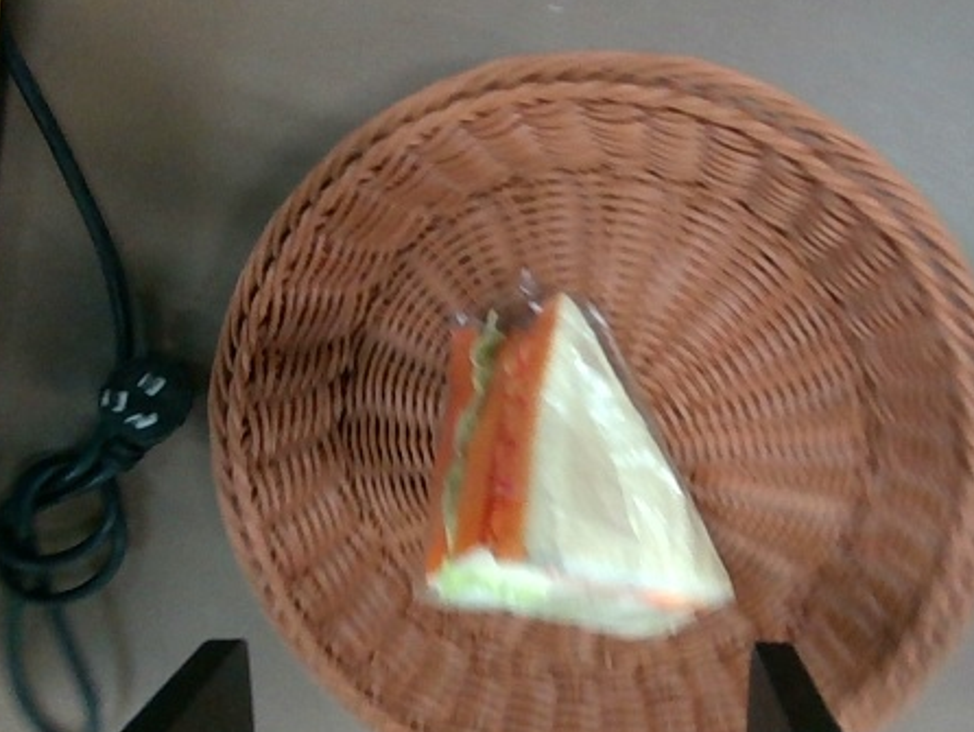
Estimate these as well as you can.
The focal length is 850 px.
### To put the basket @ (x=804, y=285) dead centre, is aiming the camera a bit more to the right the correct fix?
Yes.

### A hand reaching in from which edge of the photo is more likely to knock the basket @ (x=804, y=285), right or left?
Right.

